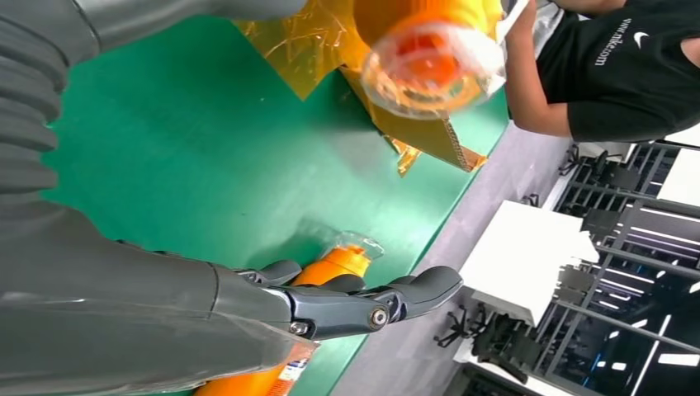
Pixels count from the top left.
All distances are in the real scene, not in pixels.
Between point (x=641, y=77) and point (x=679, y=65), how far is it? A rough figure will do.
Approximately 0.04m.
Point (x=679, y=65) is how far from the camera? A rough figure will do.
The camera is 0.48m from point (x=679, y=65).
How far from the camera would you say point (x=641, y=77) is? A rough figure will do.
I'd estimate 0.50m.
